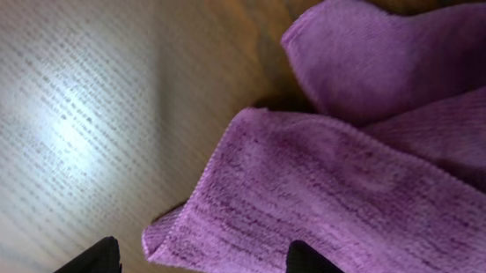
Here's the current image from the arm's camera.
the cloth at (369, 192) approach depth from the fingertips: 1.7 in
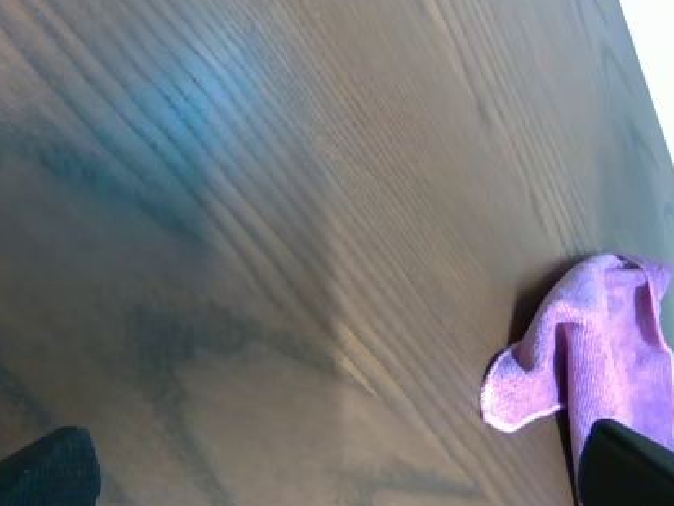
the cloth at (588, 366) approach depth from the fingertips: 8.3 in
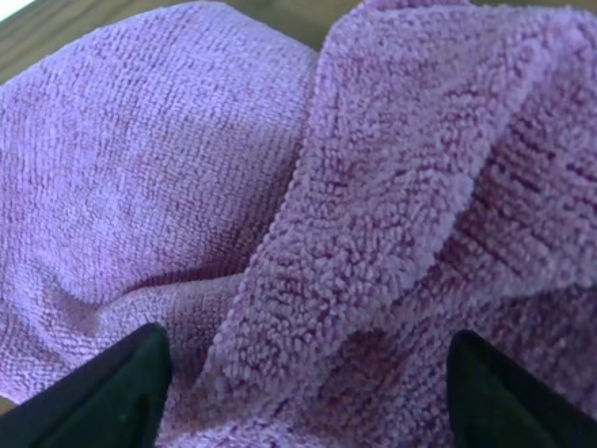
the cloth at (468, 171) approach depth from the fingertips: 0.2 in
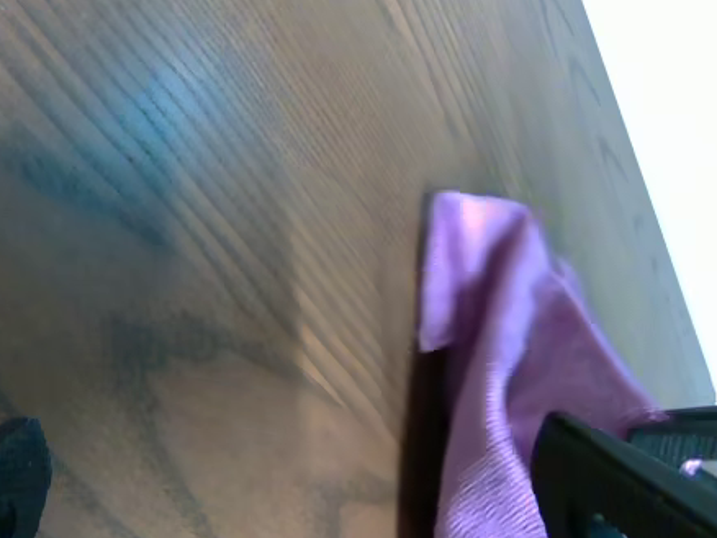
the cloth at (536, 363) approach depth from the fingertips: 5.9 in
